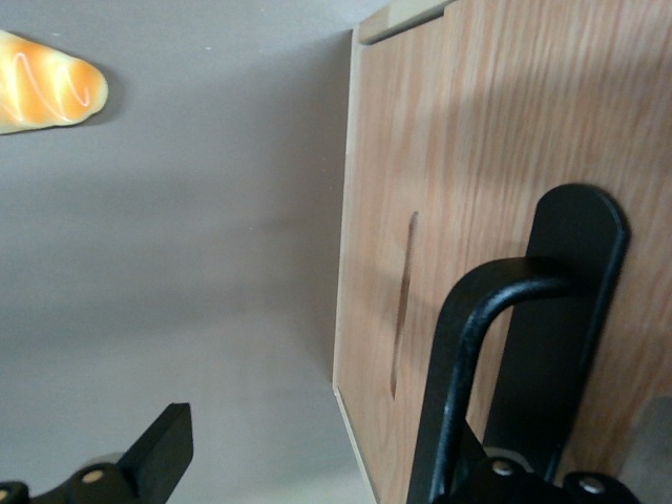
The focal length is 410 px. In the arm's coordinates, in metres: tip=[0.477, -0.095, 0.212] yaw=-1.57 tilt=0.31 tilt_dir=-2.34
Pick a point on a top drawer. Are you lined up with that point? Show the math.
Top drawer: pixel (441, 158)
Spot straight below the gripper: (268, 230)
Gap right in the image ≈ 0.074 m
Gap up in the image ≈ 0.082 m
Image right, in the arm's axes = (cos(yaw), sin(yaw)) = (cos(-1.57), sin(-1.57)) = (0.001, -1.000)
Image up, in the arm's axes = (-sin(yaw), cos(yaw)) = (1.000, 0.001)
Move = gap right × image right + gap up × image up = 0.074 × (0.001, -1.000) + 0.082 × (1.000, 0.001) = (0.082, -0.074) m
Goal = tip + move = (0.477, -0.095) + (0.082, -0.074) = (0.559, -0.169) m
Distance to move = √(0.082² + (-0.074)²) = 0.110 m
Lined up (within 0.02 m)? 0.110 ≥ 0.02, so no
